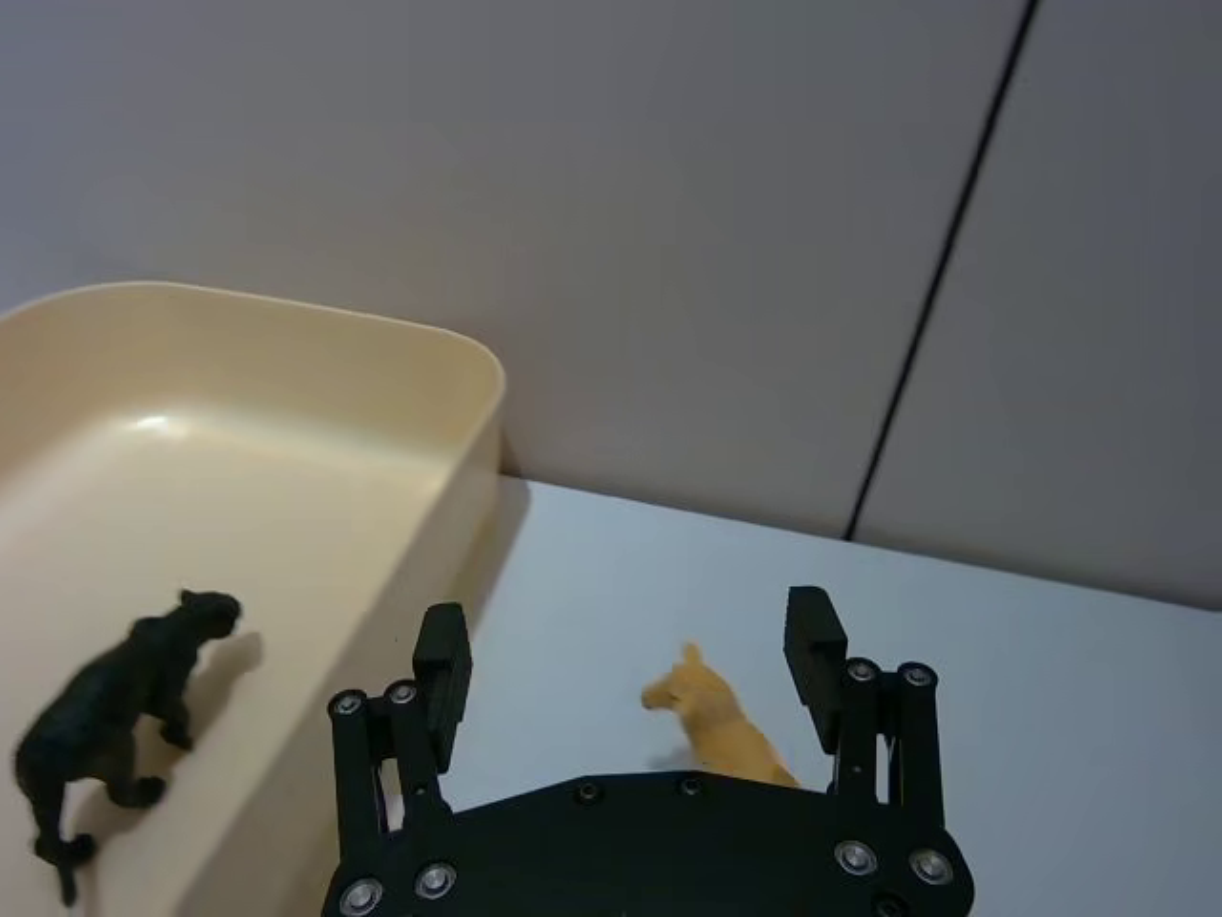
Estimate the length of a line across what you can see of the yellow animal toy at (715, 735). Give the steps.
Physical span ≈ 2.3 cm
Opposite edges: (691, 755), (745, 712)
Span in pixels = √((745 - 691)² + (755 - 712)²) = 69 px
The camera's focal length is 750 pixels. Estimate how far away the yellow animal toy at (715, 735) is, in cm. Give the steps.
Distance from the camera = focal length · physical span / span in pixels = 750 · 2.3 / 69 = 25.0 cm
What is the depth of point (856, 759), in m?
0.133
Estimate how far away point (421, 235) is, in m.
0.326
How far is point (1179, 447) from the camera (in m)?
0.294
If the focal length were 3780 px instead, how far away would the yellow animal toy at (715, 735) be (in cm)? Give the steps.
Distance from the camera = focal length · physical span / span in pixels = 3780 · 2.3 / 69 = 126.0 cm
